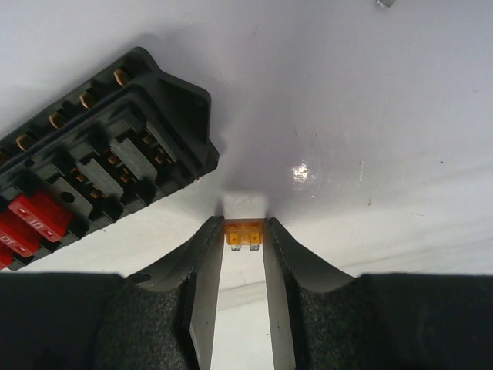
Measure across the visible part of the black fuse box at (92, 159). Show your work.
Real size: about 4.8 cm
Edge pixels: (62, 98), (122, 217)
Size in pixels = sqrt((122 - 62)^2 + (217 - 98)^2) = 133 px
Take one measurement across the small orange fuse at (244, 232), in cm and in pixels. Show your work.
Real size: about 1.3 cm
Edge pixels: (244, 219), (244, 245)
Size in pixels = 245 - 219 = 26 px
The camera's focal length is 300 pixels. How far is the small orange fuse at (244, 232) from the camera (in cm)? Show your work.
Distance from the camera = focal length * real size / size in pixels = 300 * 1.3 / 26 = 15.0 cm
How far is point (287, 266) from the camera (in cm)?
8.5
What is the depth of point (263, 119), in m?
0.120
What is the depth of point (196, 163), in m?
0.108
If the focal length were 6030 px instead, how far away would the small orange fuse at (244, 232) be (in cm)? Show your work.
Distance from the camera = focal length * real size / size in pixels = 6030 * 1.3 / 26 = 301.5 cm
